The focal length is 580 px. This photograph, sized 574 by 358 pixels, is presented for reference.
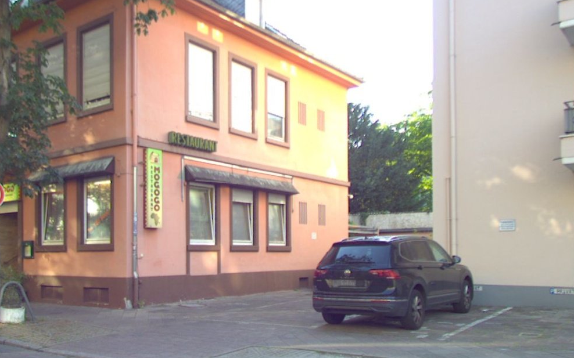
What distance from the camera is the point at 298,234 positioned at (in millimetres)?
21078

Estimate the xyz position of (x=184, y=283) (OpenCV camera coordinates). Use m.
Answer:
(-2.84, 2.78, 15.64)

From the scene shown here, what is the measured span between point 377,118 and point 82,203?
1137 inches

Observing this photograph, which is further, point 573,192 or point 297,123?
point 297,123

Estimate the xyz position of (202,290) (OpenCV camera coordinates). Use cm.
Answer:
(-241, 309, 1623)

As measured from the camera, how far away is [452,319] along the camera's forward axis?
11591 millimetres

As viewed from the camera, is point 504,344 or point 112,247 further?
point 112,247

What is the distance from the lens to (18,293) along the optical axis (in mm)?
12593

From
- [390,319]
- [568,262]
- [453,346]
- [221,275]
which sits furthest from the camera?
[221,275]

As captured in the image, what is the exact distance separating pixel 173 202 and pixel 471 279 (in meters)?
7.60

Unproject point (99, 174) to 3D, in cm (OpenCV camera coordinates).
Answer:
(-490, -13, 1472)

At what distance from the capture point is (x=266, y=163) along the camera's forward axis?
64.5ft

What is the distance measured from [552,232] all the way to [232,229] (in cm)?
853

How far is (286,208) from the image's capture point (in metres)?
20.6

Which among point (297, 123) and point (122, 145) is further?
point (297, 123)

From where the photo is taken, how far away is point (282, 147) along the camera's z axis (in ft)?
67.5

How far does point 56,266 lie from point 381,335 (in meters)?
9.81

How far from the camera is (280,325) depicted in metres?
11.2

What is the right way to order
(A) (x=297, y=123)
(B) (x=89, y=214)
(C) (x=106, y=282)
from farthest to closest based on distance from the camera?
1. (A) (x=297, y=123)
2. (B) (x=89, y=214)
3. (C) (x=106, y=282)

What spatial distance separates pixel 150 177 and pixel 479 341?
873cm

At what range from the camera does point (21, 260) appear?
53.5 ft

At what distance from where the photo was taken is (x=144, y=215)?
14.5 m

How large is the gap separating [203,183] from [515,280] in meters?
8.34
